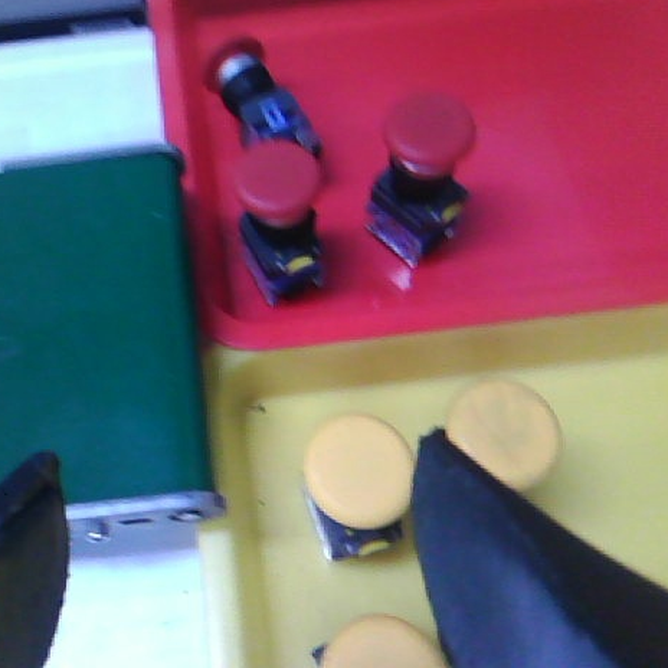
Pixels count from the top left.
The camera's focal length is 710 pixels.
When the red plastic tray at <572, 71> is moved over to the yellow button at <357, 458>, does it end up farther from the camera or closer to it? closer
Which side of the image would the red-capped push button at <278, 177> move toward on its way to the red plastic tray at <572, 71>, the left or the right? right
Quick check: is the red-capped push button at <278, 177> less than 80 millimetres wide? yes
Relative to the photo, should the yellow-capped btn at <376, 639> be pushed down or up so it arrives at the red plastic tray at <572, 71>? up
